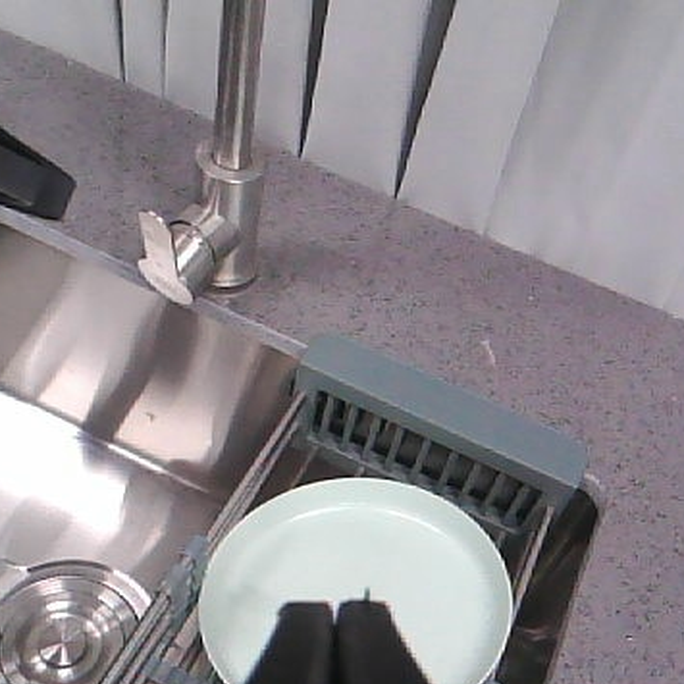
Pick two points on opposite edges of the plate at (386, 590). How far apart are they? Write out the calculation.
Actual span ~ 18.0 cm
Edges: (204, 577), (512, 599)
Span in the image = sqrt((512 - 204)**2 + (599 - 577)**2) = 309 px
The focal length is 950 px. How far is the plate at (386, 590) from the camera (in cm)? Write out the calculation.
Distance = focal length * actual span / span in the image = 950 * 18.0 / 309 = 55.3 cm
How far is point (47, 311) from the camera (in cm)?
69.8
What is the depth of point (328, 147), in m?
0.714
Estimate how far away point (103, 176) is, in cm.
68.1
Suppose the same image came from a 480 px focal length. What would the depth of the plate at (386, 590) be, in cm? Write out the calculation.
Distance = focal length * actual span / span in the image = 480 * 18.0 / 309 = 28.0 cm
